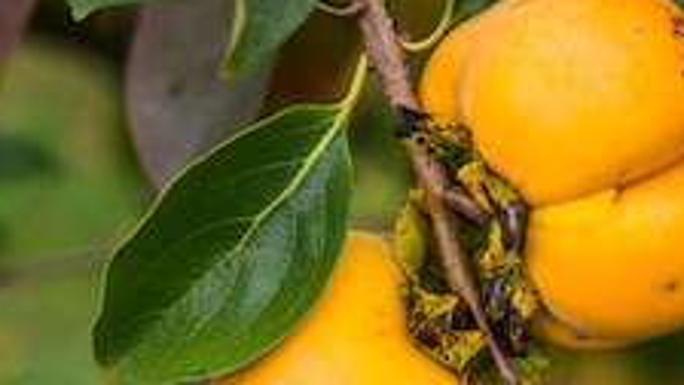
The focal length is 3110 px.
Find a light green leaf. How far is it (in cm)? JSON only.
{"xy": [230, 252], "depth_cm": 65.1}
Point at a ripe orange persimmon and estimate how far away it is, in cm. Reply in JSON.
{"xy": [606, 154], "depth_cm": 63.7}
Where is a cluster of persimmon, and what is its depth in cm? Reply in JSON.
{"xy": [535, 252], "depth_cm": 64.4}
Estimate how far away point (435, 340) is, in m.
0.642
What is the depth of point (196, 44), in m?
0.774
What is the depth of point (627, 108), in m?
0.638
